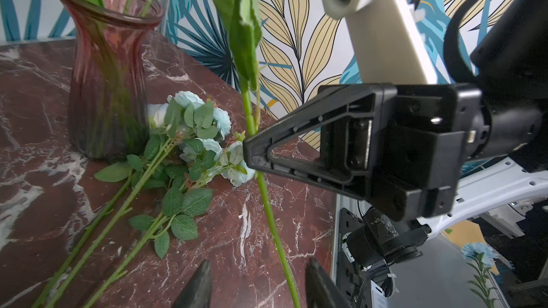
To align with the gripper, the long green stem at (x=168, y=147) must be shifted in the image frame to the right.
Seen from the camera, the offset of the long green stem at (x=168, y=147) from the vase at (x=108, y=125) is 0.055 m to the right, 0.026 m down and 0.058 m forward.
